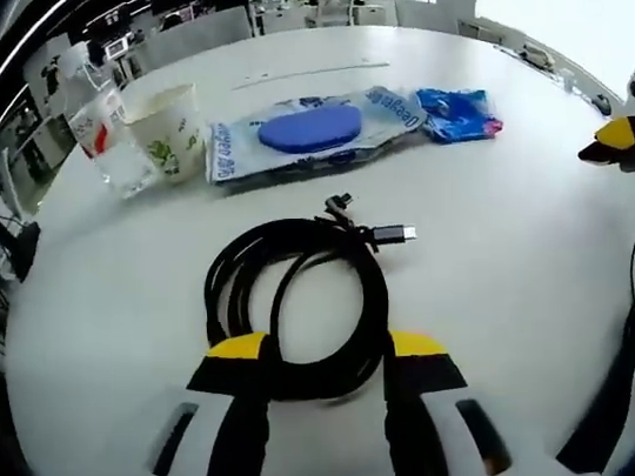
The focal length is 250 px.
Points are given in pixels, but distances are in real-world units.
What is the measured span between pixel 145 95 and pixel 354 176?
60.1 cm

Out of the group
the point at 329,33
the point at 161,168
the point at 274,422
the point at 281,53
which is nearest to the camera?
the point at 274,422

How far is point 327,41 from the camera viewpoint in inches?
20.18

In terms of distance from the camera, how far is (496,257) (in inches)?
5.79

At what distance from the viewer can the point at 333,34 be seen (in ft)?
1.907

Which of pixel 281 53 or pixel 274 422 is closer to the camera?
pixel 274 422

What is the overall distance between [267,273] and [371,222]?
3.09 inches

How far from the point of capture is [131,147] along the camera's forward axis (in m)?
0.277

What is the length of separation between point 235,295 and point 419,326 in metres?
0.109

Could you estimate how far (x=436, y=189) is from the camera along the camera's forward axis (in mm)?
186

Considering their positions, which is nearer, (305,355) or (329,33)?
(305,355)

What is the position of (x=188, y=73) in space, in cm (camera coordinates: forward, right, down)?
(47.1, -33.8, -41.5)

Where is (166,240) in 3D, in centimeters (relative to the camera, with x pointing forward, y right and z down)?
(17.4, -12.2, 0.3)

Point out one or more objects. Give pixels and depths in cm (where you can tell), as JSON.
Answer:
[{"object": "wipes packet", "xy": [314, 134], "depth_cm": 21.6}, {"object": "blue bag", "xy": [456, 113], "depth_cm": 24.0}, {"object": "paper cup", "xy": [167, 128], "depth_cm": 16.1}, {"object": "coiled black cable", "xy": [296, 299]}]

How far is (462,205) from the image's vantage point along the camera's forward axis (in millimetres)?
176

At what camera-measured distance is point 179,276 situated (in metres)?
0.156

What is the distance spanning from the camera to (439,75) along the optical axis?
1.148 feet

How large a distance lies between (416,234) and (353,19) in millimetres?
3335
